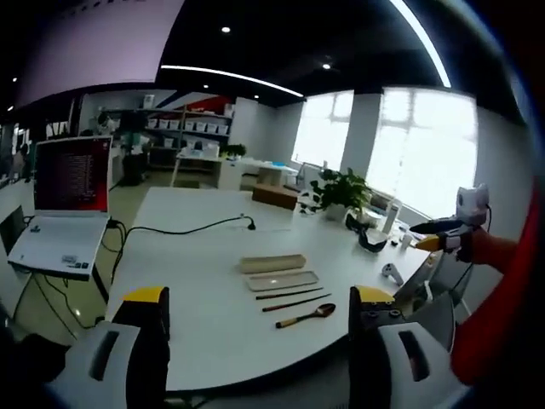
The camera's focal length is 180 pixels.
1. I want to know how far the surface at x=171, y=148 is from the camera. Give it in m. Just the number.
4.94
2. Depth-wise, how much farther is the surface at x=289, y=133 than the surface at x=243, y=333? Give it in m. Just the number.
4.83
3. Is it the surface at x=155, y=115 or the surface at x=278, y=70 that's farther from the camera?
surface at x=155, y=115
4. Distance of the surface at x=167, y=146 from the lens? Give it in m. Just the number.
4.87
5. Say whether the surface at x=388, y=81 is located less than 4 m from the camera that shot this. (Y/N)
Y
